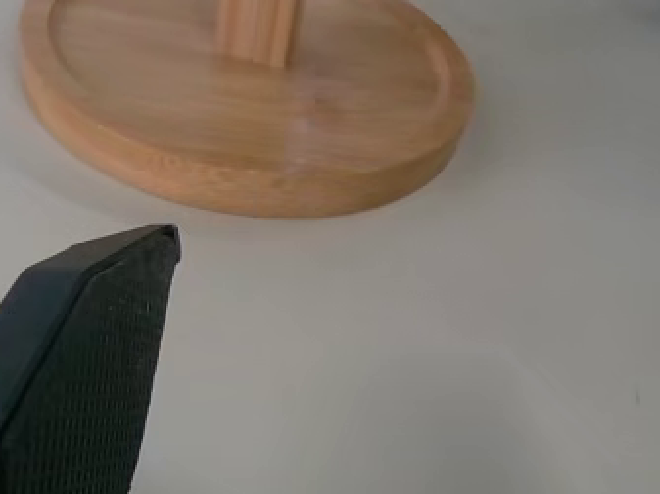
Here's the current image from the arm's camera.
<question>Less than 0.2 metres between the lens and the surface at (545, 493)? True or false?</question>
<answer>true</answer>
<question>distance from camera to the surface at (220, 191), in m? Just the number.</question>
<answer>0.184</answer>
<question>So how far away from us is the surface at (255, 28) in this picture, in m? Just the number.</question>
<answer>0.211</answer>
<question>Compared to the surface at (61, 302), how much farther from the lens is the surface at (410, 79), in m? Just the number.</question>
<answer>0.155</answer>
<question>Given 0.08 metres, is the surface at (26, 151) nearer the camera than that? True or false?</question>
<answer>false</answer>
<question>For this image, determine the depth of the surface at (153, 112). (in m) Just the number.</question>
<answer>0.192</answer>
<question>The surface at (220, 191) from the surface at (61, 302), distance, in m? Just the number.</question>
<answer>0.112</answer>
